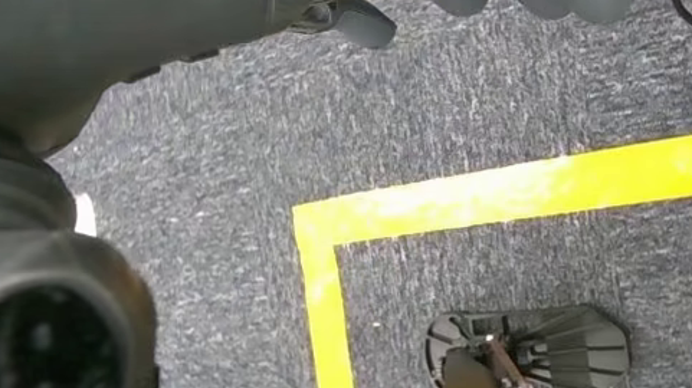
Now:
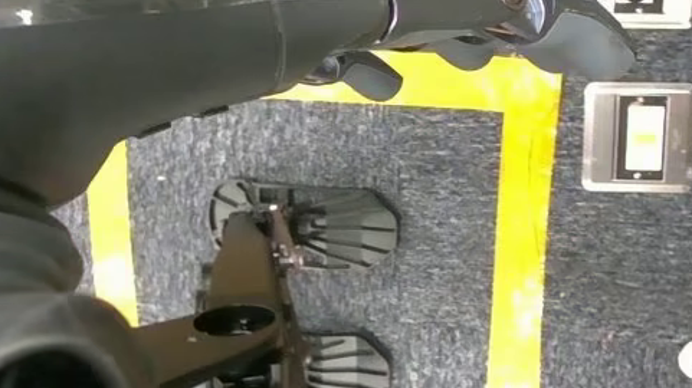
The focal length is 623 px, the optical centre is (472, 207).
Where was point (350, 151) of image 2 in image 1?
[561, 266]
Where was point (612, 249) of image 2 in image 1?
out of view
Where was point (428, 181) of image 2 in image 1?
[653, 286]
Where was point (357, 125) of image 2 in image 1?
[564, 237]
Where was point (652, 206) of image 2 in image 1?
out of view
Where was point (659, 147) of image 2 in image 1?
out of view
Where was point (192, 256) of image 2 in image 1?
out of view
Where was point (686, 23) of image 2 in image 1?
out of view
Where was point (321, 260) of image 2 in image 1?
out of view
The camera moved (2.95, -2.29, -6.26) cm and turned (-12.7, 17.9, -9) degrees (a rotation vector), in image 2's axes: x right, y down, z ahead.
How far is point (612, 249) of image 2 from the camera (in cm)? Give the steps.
Match in image 1: out of view, so can't triangulate
Estimated depth ≈ 73.2 cm
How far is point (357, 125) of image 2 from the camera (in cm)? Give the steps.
Match in image 1: (564, 237)
Lens distortion: small
With the camera's turn undone = (564, 237) rotated by (12.7, -17.9, 9) degrees = (373, 96)
Disparity in y = 96 - 125 = -29 px
Pixels from centre = 96 - 207 = -111 px
Depth = (focal length · move down - pixels from centre · move ahead) / disparity = (623 · (-2.29) - (-111) · (-6.26)) / (-29) = (-1426.67 - 694.86) / (-29) = -2121.53 / (-29) = 73.2 cm
